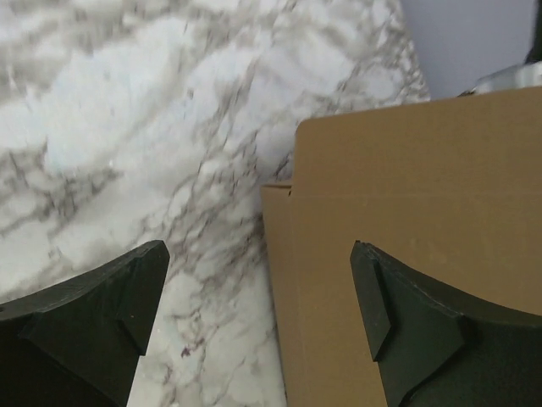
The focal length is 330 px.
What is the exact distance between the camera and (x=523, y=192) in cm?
18.8

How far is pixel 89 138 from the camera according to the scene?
26.8cm

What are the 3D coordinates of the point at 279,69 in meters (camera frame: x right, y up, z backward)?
(0.006, 0.164, -0.395)

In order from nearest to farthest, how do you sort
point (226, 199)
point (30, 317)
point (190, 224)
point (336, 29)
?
point (30, 317) < point (190, 224) < point (226, 199) < point (336, 29)

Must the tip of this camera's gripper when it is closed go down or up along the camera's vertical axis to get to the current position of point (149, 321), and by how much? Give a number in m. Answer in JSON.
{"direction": "down", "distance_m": 0.025}

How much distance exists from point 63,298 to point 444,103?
0.217 m

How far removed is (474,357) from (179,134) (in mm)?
300

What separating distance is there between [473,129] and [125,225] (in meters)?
0.267

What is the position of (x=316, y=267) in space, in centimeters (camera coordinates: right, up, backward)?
(3.4, -4.8, -26.8)

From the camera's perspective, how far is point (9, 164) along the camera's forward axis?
23.6 cm

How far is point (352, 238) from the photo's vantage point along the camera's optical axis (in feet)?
0.803

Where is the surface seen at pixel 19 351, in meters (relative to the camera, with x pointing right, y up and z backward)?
(-0.049, -0.028, -0.063)

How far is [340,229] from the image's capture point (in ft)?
0.816

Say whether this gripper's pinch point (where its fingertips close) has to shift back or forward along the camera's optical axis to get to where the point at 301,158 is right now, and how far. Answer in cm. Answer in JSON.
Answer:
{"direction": "forward", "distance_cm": 10.5}

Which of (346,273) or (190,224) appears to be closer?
(346,273)

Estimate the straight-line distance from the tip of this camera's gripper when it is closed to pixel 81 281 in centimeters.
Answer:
7.3

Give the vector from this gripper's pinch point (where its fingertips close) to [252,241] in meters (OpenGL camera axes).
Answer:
(-0.016, -0.017, -0.208)

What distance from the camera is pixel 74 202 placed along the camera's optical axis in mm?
259

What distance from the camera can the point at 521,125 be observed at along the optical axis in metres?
0.184

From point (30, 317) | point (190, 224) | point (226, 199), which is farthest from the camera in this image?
point (226, 199)

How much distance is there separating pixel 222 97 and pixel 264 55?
0.276 ft

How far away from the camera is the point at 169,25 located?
1.035ft

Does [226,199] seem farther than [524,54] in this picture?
No

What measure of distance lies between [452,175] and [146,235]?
9.58 inches

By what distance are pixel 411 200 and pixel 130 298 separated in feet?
0.588

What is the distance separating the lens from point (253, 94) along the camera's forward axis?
0.370 meters

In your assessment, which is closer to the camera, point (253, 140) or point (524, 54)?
point (253, 140)
